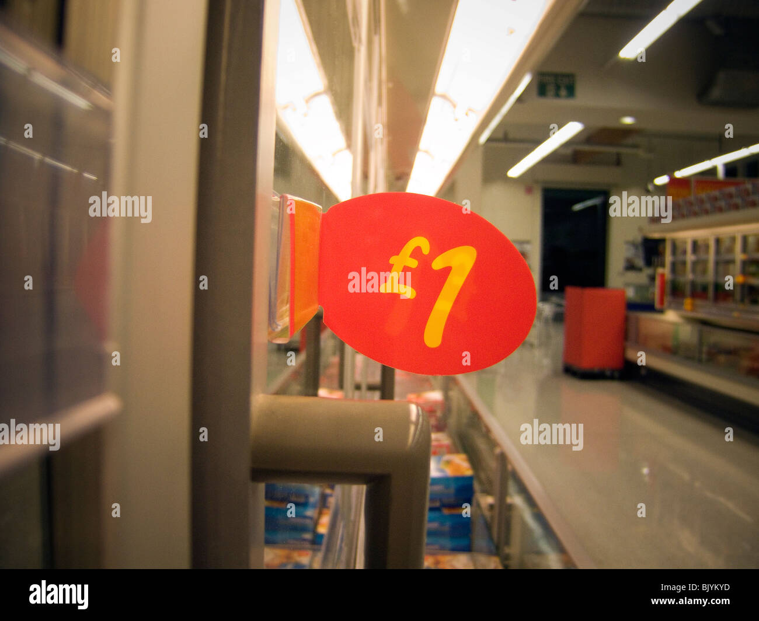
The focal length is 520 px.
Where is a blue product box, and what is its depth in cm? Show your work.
Location: (292, 492)
Edges: (264, 491), (319, 494)
Size in pixels = √((319 - 264)² + (494 - 491)²) = 55 px
True size ≈ 14.3 cm
Depth = focal length · true size / size in pixels = 520 · 14.3 / 55 = 135.2 cm
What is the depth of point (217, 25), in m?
0.95
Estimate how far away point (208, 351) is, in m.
0.96
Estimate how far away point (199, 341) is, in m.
0.95
